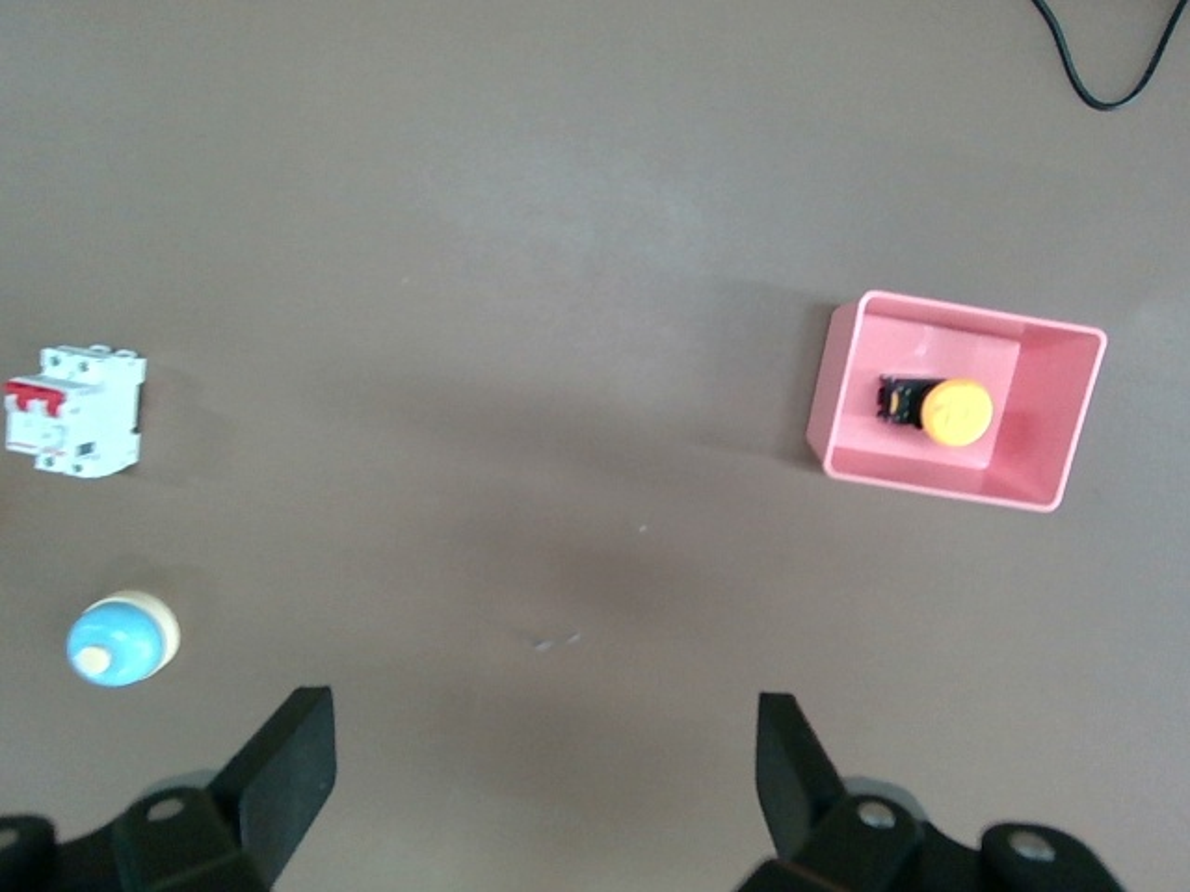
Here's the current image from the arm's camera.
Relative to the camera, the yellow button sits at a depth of 16.1 inches.
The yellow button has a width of 1.5 inches.
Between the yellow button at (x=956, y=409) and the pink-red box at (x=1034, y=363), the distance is 3.9 inches.
